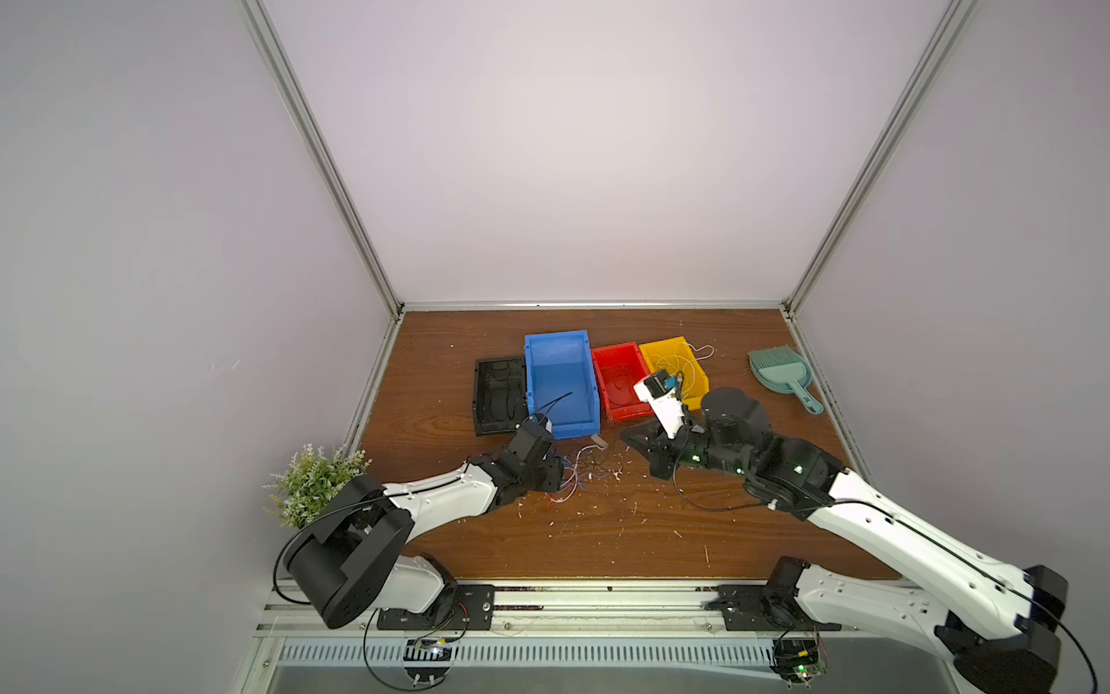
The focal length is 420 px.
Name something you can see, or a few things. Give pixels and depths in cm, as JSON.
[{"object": "black plastic bin", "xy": [500, 385], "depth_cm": 106.7}, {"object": "green dustpan", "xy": [772, 366], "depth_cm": 108.4}]
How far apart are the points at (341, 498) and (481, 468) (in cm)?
21.7
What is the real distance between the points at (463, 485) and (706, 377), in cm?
62.7
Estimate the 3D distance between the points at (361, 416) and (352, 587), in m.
0.723
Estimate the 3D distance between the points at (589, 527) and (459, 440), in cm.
35.0
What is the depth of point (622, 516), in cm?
85.6
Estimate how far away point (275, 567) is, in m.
0.432
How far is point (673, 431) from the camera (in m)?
0.604
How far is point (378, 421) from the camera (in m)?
1.009
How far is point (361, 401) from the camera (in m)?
1.103
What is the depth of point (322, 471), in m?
0.746
